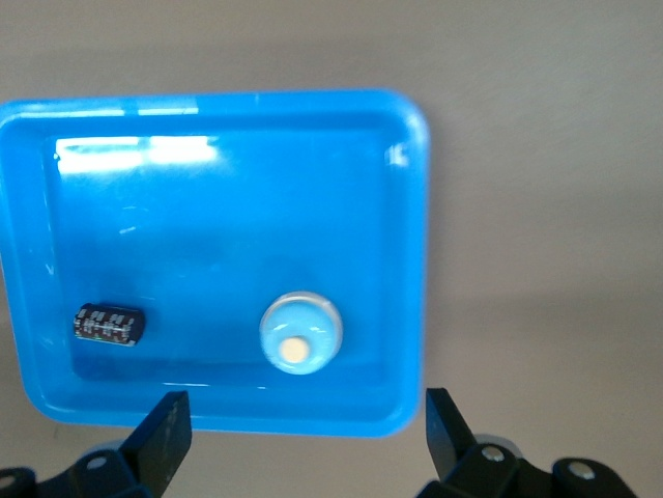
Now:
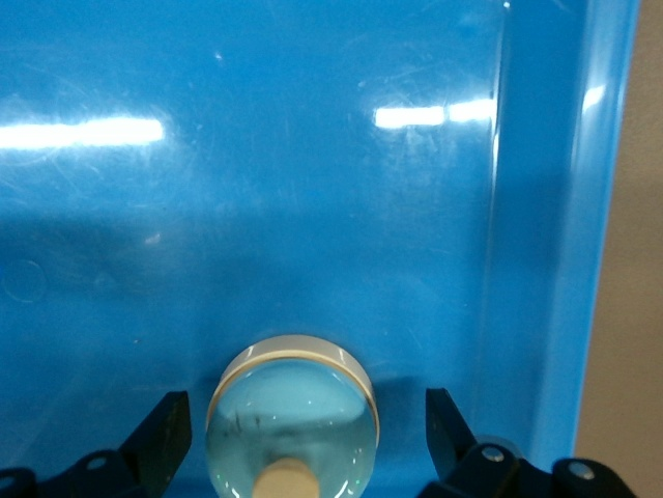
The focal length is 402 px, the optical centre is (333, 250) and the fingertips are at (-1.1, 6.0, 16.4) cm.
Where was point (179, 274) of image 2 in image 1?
[248, 261]
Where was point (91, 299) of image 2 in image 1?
[207, 272]
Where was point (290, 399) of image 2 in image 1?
[298, 315]
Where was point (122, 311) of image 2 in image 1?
[221, 278]
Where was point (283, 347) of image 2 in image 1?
[296, 296]
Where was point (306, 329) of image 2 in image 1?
[308, 288]
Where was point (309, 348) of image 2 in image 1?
[308, 296]
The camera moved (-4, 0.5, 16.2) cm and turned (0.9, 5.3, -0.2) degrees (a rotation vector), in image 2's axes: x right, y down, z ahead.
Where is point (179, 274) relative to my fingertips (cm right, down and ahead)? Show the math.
Same point in image 1: (248, 261)
Lens distortion: small
Corrected for the turn = (248, 261) rotated by (-0.9, -5.3, 0.2) degrees = (208, 267)
Shift in x = 208 - 179 = 29 px
Pixels from centre = 208 - 333 = -125 px
Depth = (focal length × move right - pixels from centre × move ahead) / shift = (402 × (-4) - (-125) × 16.2) / 29 = (-1608 - (-2025)) / 29 = 417 / 29 = 14.4 cm
Right of the camera = (x - centre x) × depth / focal length = (179 - 333) × 14.4 / 402 = -5.5 cm
Down from the camera = (y - centre y) × depth / focal length = (274 - 250) × 14.4 / 402 = 0.9 cm
Offset = (right, down, depth) - fingertips = (-5.5, 0.9, 14.4) - (-1.1, 6.0, 16.4) = (-4.4, -5.1, -2.0) cm
Would closing now pinch that exact spot? no
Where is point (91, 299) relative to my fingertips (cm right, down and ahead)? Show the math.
Same point in image 1: (207, 272)
Lens distortion: small
Corrected for the turn = (207, 272) rotated by (-0.9, -5.3, 0.2) degrees = (165, 279)
Shift in x = 165 - 91 = 74 px
Pixels from centre = 165 - 333 = -168 px
Depth = (focal length × move right - pixels from centre × move ahead) / shift = (402 × (-4) - (-168) × 16.2) / 74 = (-1608 - (-2721.6)) / 74 = 1113.6 / 74 = 15.0 cm
Right of the camera = (x - centre x) × depth / focal length = (91 - 333) × 15.0 / 402 = -9.0 cm
Down from the camera = (y - centre y) × depth / focal length = (299 - 250) × 15.0 / 402 = 1.8 cm
Offset = (right, down, depth) - fingertips = (-9.0, 1.8, 15.0) - (-1.1, 6.0, 16.4) = (-7.9, -4.2, -1.4) cm
Would closing now pinch that exact spot? no
